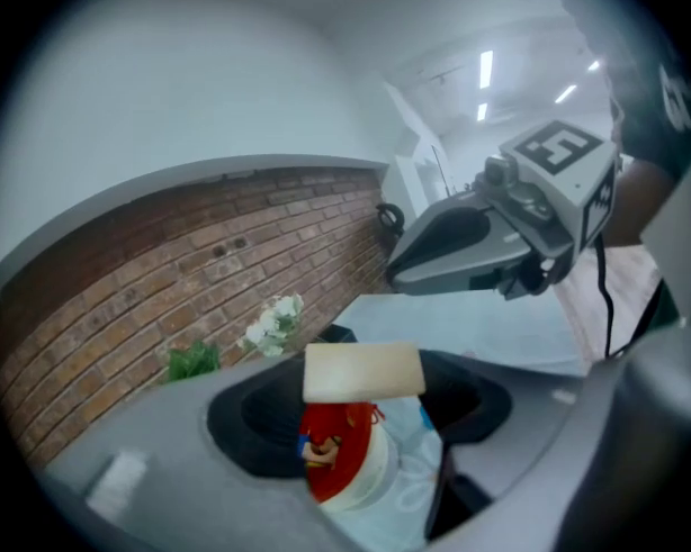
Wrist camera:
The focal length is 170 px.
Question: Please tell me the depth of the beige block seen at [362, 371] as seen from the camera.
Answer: It's about 0.074 m away.

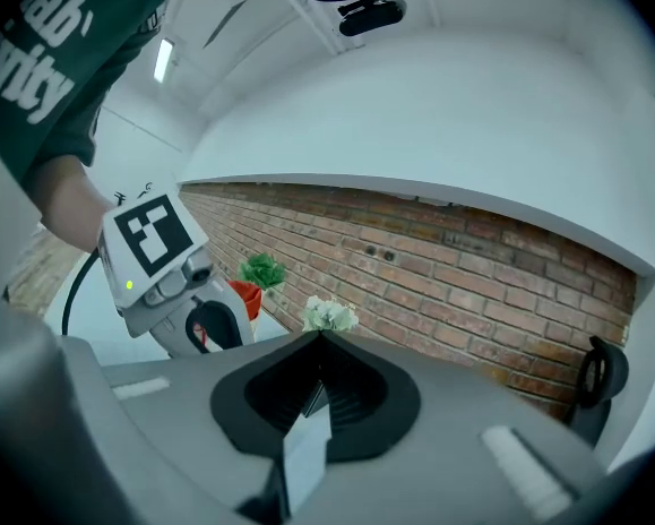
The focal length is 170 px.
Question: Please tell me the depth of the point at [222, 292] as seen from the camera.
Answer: It's about 0.168 m away.

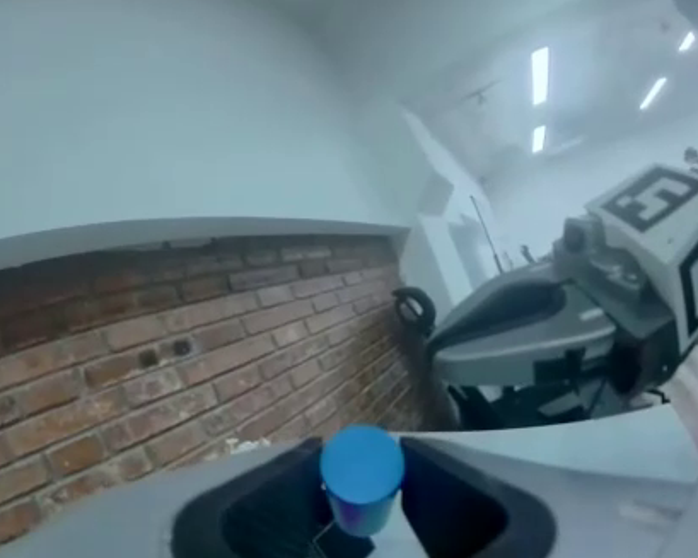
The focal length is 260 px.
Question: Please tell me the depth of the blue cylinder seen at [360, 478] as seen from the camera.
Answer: It's about 0.085 m away.

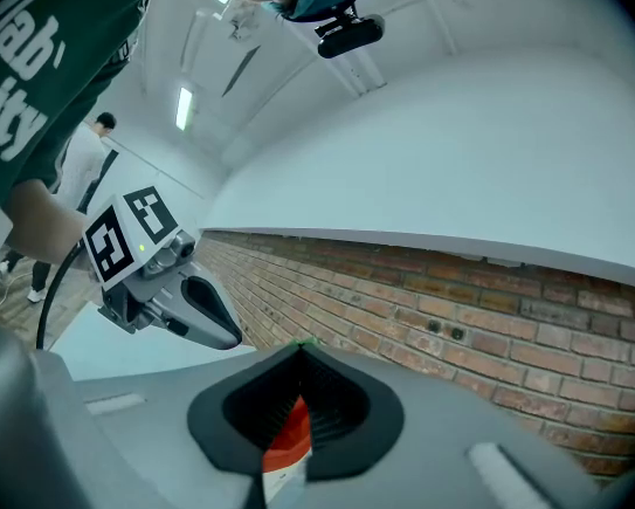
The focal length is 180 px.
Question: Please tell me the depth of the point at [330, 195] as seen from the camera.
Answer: It's about 0.827 m away.

